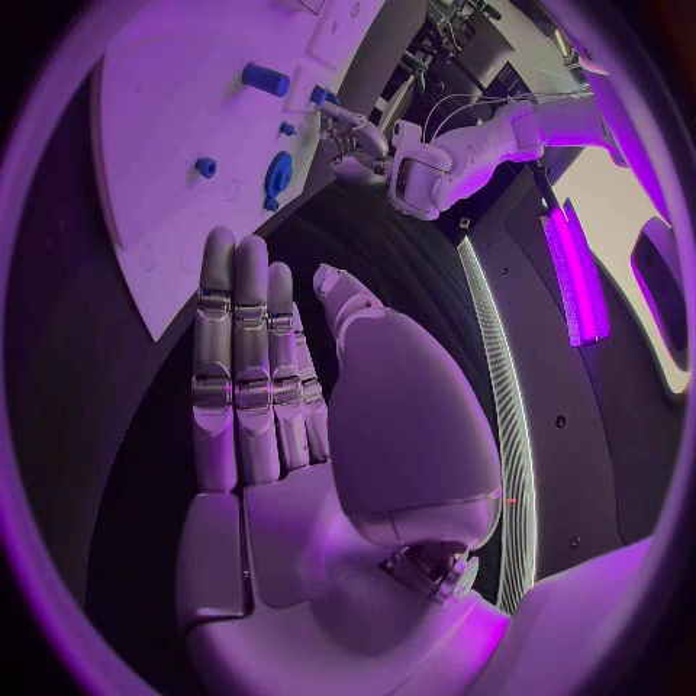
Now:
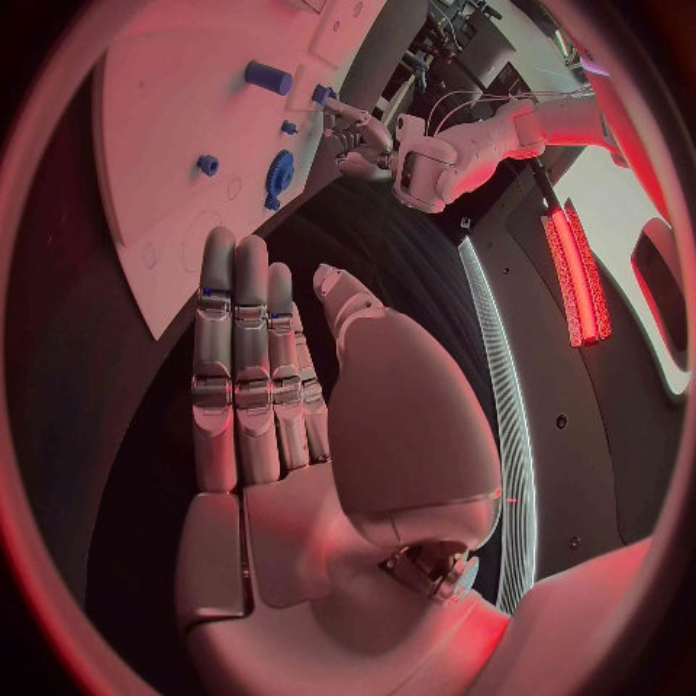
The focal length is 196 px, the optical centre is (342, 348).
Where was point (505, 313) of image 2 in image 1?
[504, 314]
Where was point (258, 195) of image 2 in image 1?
[257, 196]
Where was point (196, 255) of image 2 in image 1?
[195, 257]
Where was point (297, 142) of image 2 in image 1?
[296, 144]
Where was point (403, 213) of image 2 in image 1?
[401, 217]
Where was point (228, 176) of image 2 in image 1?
[226, 177]
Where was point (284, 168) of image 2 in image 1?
[283, 169]
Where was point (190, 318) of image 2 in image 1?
[190, 318]
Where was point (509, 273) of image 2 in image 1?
[509, 273]
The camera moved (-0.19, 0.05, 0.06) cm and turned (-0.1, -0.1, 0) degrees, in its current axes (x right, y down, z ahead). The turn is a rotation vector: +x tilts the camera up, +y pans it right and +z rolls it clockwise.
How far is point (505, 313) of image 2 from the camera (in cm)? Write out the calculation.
In image 1: (504, 314)
Lens distortion: too large to triangulate
Depth by eye: about 173.8 cm
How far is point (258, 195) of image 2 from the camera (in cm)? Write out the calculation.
In image 1: (257, 196)
Lens distortion: too large to triangulate
Depth by eye: about 23.5 cm
